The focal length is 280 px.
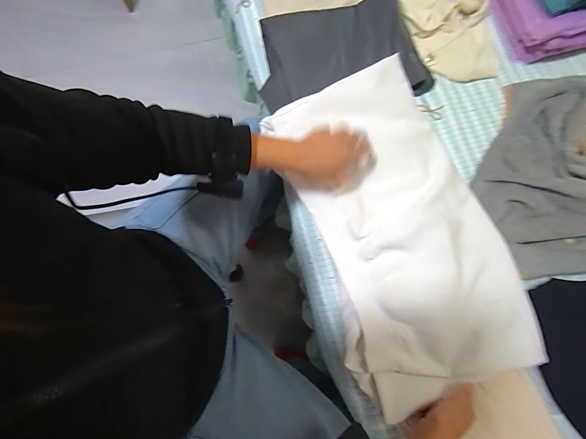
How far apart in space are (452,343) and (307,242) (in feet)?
1.005

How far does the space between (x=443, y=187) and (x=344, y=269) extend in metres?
0.245

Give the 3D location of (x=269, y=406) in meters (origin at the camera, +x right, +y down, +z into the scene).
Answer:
(-0.040, 0.323, 0.475)

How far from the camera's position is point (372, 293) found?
0.497m

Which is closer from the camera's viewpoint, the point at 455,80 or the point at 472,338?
the point at 472,338

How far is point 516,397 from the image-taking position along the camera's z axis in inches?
18.06

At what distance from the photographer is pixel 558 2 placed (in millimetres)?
579

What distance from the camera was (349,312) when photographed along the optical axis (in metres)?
0.494

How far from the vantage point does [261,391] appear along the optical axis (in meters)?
0.482

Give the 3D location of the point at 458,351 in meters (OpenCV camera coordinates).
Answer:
(0.280, 0.223, 0.466)

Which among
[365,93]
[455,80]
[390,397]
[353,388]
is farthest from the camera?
[455,80]

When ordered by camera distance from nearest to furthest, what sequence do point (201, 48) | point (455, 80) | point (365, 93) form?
point (365, 93)
point (455, 80)
point (201, 48)

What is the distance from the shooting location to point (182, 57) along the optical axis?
1.222 meters

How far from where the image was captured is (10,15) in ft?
3.866

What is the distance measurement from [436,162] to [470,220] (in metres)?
0.128

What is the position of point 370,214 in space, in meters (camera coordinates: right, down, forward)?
(0.146, -0.008, 0.517)

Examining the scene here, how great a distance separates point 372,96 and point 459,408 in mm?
564

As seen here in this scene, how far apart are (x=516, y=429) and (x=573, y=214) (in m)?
0.424

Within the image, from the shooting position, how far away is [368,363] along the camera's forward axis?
47.5cm

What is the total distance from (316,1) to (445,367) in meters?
0.793

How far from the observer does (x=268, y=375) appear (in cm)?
49.9

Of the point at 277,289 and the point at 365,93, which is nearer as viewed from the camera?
the point at 365,93

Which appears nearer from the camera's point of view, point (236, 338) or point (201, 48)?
point (236, 338)
